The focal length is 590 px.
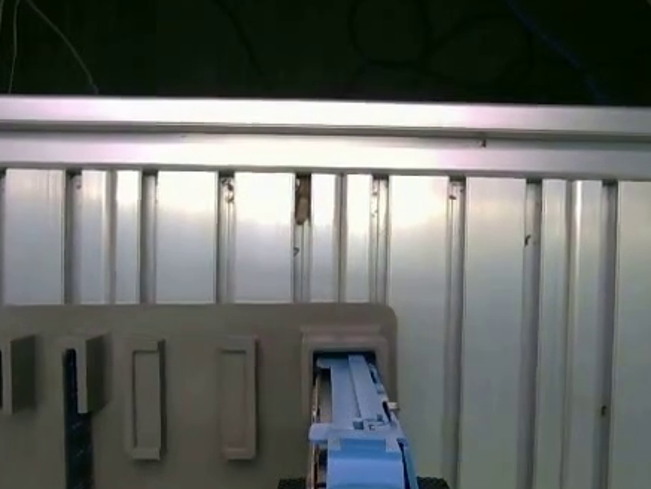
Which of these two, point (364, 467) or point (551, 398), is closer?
point (364, 467)

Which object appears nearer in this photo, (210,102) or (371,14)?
(210,102)

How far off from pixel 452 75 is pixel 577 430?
948 millimetres

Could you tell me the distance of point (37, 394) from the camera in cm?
29.4

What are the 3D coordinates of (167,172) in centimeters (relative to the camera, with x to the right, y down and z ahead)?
(-8.2, -3.7, 30.8)

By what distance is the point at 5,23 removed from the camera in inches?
45.29

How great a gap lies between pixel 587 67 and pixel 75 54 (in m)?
0.985

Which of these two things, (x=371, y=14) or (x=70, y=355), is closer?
(x=70, y=355)

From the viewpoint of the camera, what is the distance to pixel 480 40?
1.151 meters

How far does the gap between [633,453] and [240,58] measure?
101.3 centimetres

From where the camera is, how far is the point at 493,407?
1.005 feet

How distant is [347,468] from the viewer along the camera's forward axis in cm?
13.1

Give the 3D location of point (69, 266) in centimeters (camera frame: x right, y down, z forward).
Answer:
(-13.4, 1.1, 30.8)

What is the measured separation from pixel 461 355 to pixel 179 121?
190 mm

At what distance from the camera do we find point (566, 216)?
310mm

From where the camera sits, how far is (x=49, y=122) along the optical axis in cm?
30.7

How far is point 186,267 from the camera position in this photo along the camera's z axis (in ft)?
1.005

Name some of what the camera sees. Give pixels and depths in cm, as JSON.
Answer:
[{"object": "fixture", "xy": [189, 363], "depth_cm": 29.5}, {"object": "disk", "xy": [359, 436], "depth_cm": 14.9}]
